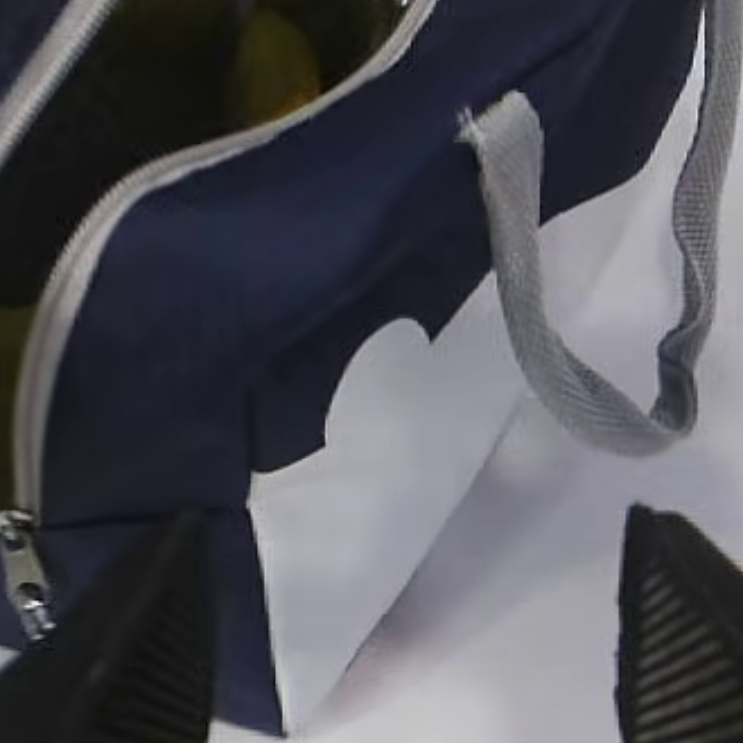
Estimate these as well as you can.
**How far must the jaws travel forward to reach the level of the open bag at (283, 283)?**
approx. 104mm

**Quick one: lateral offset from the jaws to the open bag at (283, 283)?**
23mm to the left

